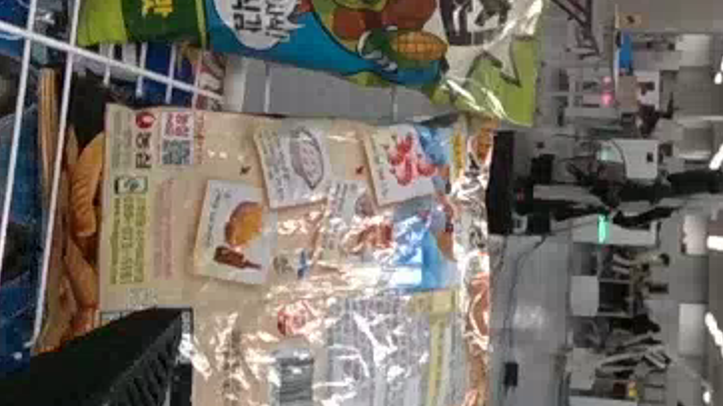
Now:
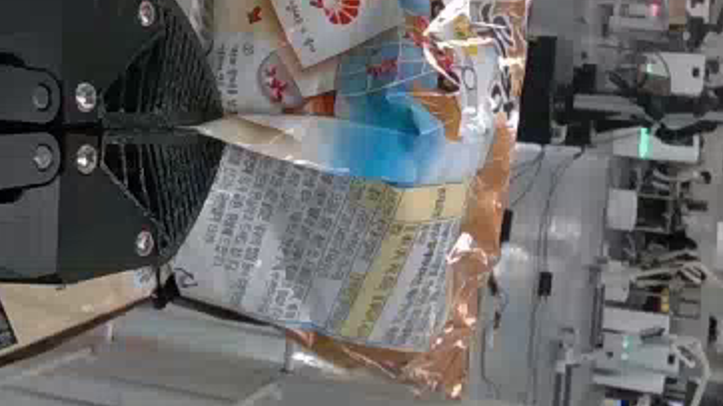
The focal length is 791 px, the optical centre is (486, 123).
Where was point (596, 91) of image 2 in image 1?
[554, 180]
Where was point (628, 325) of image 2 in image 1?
out of view
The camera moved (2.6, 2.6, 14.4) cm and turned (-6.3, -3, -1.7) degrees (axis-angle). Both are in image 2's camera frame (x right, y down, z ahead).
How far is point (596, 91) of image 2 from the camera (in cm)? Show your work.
In image 1: (554, 180)
Lens distortion: small
With the camera's turn undone = (554, 180) rotated by (6.3, 3, 1.7) degrees = (595, 96)
Disparity in y = 96 - 91 = 5 px, too small to triangulate
Depth ≈ 447.0 cm
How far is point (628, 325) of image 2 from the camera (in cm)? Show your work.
In image 1: out of view, so can't triangulate
Depth ≈ 612.2 cm
